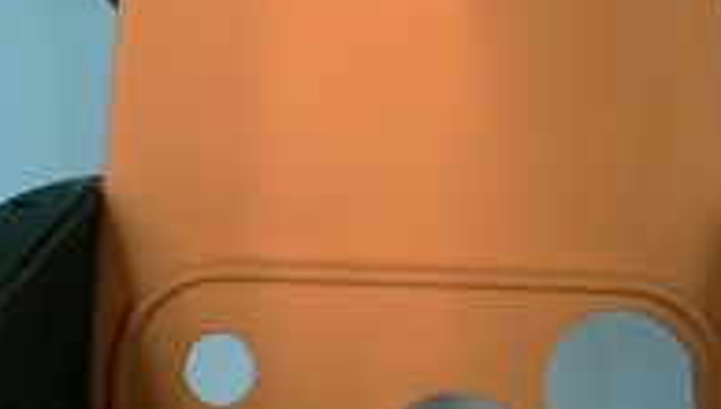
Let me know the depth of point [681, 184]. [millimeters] Approximately 87 millimeters.
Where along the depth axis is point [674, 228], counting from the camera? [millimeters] Approximately 86 millimeters.
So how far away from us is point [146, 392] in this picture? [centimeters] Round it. Approximately 8 centimeters.
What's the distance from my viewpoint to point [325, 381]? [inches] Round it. Approximately 3 inches.
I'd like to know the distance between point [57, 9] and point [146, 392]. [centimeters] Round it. Approximately 12 centimeters.
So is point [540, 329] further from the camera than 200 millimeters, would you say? No.
